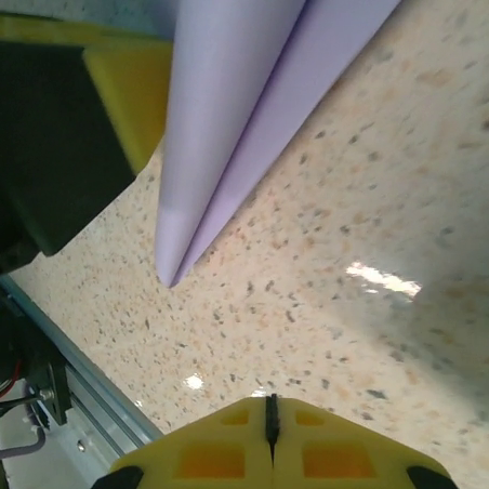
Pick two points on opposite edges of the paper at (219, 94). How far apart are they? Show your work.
Real size ≈ 3.4 cm
Endpoints: (174, 59), (285, 145)
Size in the image = √((285 − 174)² + (145 − 59)²) = 140 px
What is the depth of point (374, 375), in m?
0.11
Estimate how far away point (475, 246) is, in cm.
8.7
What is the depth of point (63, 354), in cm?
32.1
